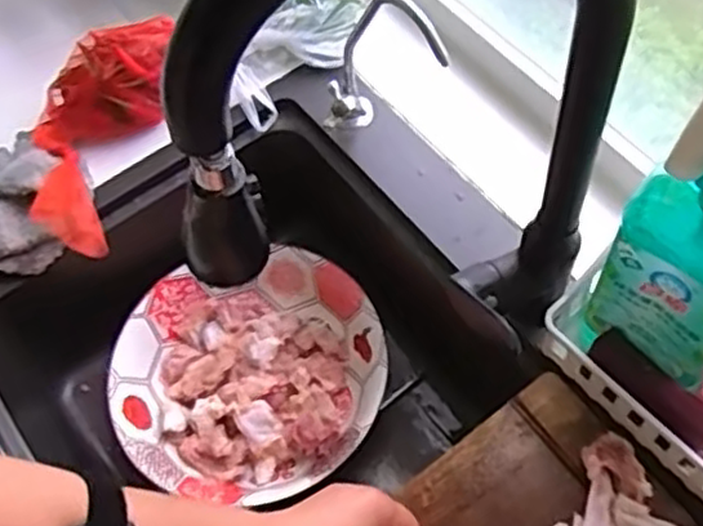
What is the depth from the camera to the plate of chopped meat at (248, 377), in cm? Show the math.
Opposite edges: (108, 372), (389, 372)
Real span across the line of sight ≈ 28.0 cm
Span in pixels = 389 − 108 = 281 px
Focal length ≈ 790 px
Depth = focal length × real span ÷ span in pixels = 790 × 28.0 ÷ 281 = 78.7 cm
